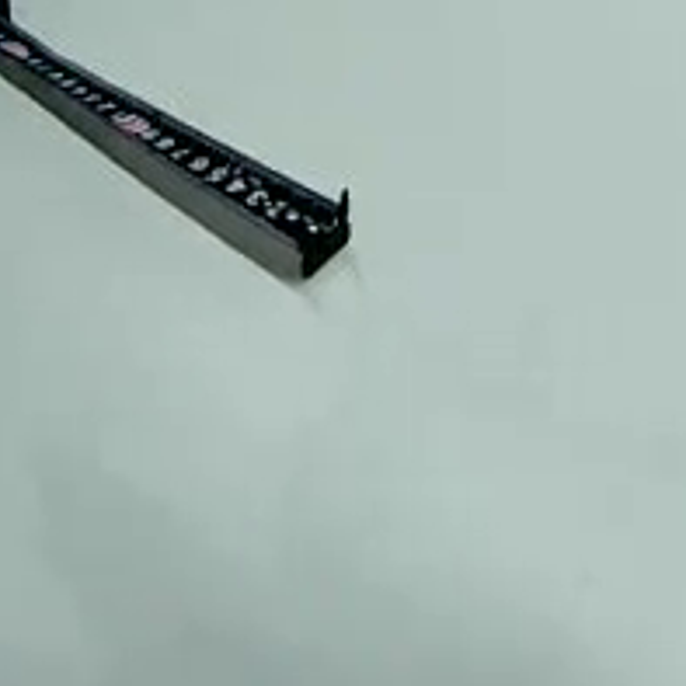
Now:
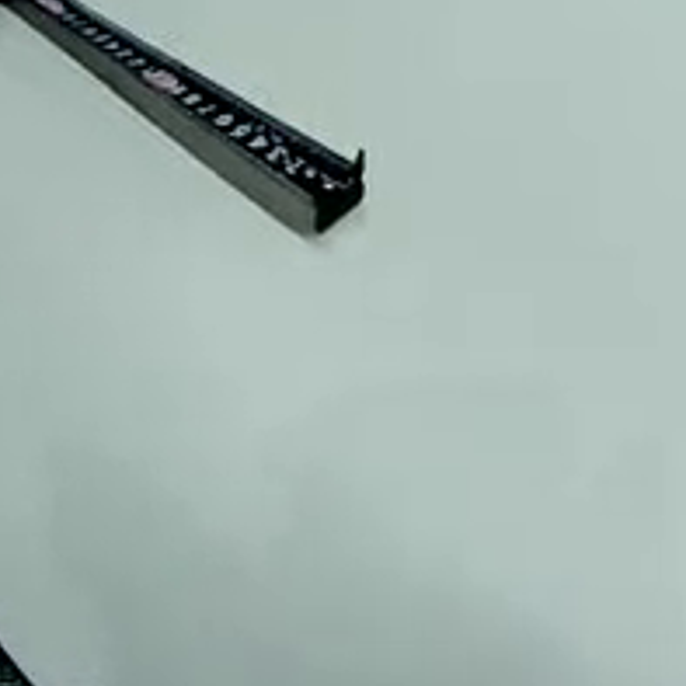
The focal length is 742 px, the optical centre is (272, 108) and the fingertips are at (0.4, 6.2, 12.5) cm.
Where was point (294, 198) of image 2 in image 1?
[276, 243]
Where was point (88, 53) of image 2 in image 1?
[56, 99]
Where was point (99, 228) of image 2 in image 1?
[74, 281]
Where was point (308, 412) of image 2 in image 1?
[303, 463]
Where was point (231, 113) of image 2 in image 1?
[207, 156]
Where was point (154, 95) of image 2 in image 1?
[126, 141]
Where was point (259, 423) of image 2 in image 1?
[251, 462]
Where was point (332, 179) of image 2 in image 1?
[316, 221]
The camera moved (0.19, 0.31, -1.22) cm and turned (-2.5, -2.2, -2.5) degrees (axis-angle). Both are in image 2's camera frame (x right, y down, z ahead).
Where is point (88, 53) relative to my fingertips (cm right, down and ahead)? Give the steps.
Match in image 1: (56, 99)
Lens distortion: small
Corrected for the turn = (56, 99) rotated by (2.5, 2.2, 2.5) degrees = (88, 58)
Parallax in y = 58 − 53 = 5 px, too small to triangulate
Depth ≈ 33.6 cm
Right of the camera ≈ -8.5 cm
Down from the camera ≈ -2.5 cm
Offset = (right, down, depth) − fingertips = (-8.5, -2.5, 33.6) − (0.4, 6.2, 12.5) = (-8.9, -8.7, 21.1) cm
Is that point where the fingertips would close? no
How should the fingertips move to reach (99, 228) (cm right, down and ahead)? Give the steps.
Match in image 1: (74, 281)
Lens distortion: too large to triangulate
Depth ≈ 26.5 cm
Right of the camera ≈ -6.4 cm
Down from the camera ≈ 4.4 cm
Offset = (right, down, depth) − fingertips = (-6.4, 4.4, 26.5) − (0.4, 6.2, 12.5) = (-6.8, -1.8, 14.0) cm
Is that point where the fingertips would close? no
